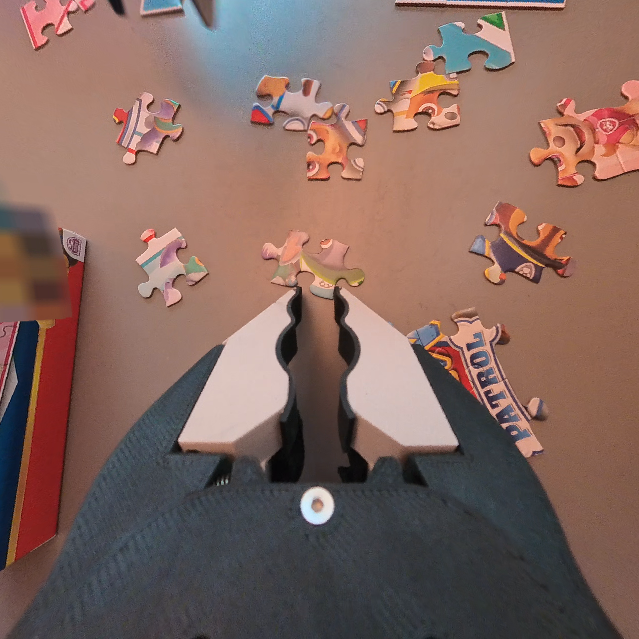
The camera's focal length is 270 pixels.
Q: depth from camera for the point at [440, 370]
[A] 2 cm
[B] 4 cm
[C] 8 cm
A: C
Q: How far away does the point at [565, 376] sit from the point where this was shot?
[A] 14 cm
[B] 9 cm
[C] 6 cm
[D] 4 cm
A: A
Q: Can you measure the point at [386, 72] to the red box at pixel [52, 380]?
[A] 27 cm
[B] 13 cm
A: A
Q: How far is the red box at pixel [52, 380] from me, looking through this camera?
[A] 27 cm
[B] 48 cm
[C] 15 cm
A: C
Q: Length of the straight line joining the point at [337, 9] and the point at [409, 26]?
[A] 1 cm
[B] 3 cm
[C] 5 cm
A: C
Q: The point at [386, 72] and the point at [636, 424]: which one is nearer to the camera?
[A] the point at [636, 424]
[B] the point at [386, 72]
A: A
Q: depth from camera for the point at [430, 205]
[A] 22 cm
[B] 15 cm
[C] 43 cm
[D] 31 cm
A: B
